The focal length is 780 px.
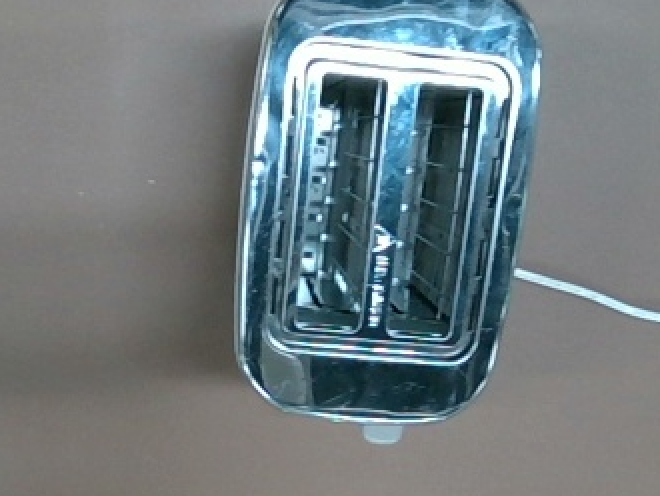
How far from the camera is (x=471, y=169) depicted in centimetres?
43.5

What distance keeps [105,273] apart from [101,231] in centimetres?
3.3

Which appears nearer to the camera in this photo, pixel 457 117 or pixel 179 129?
pixel 457 117

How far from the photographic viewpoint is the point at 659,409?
0.658 metres

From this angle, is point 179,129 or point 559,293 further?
point 559,293

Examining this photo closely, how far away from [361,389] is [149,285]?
0.758ft

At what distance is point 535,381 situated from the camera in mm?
643

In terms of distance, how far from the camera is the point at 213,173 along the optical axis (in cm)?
58.9

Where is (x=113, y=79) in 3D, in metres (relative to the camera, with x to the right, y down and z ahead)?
(-0.161, -0.125, 0.571)

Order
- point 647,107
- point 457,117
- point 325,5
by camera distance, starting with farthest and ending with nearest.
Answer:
point 647,107, point 457,117, point 325,5

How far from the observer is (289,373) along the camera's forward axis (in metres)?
0.431

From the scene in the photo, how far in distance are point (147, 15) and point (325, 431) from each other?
0.352 metres

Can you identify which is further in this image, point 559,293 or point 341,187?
point 559,293

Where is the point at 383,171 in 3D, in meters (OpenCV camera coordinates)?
(0.028, -0.041, 0.420)

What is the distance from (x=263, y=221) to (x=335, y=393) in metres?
0.105

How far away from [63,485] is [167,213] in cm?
24.1

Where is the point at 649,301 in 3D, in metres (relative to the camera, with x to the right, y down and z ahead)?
(0.260, 0.044, 0.642)

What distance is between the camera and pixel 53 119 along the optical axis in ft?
1.873

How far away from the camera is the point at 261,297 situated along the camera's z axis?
42.5 cm

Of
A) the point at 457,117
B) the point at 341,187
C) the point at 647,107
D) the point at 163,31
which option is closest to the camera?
the point at 457,117

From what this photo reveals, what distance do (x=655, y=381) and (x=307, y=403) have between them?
35.9 centimetres

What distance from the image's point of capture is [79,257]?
1.929 ft

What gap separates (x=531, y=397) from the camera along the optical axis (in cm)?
64.5
